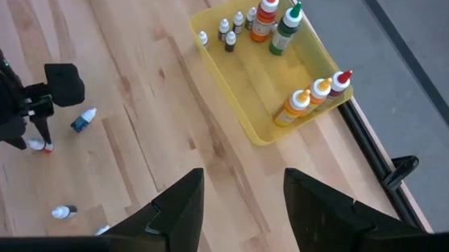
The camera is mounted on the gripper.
Input: To keep the red cap seen at x=344, y=76 from colliding with the white cap seen at x=224, y=23, which sideways direction in the image should it not be moved, right or left?
Output: Left
Input: Which side edge, left or right, could the green cap seen at x=296, y=10 reach only after the longer sideways trip?
Output: Left
Input: To make the white cap seen at x=224, y=23 bump the red cap seen at x=344, y=76 by a sideways shove, should the shove go rightward or leftward, as the camera sees it?
Output: Rightward
Input: If you ran np.flipud on the photo, which side would the green cap seen at x=296, y=10 appear on, right or left?
Output: Right
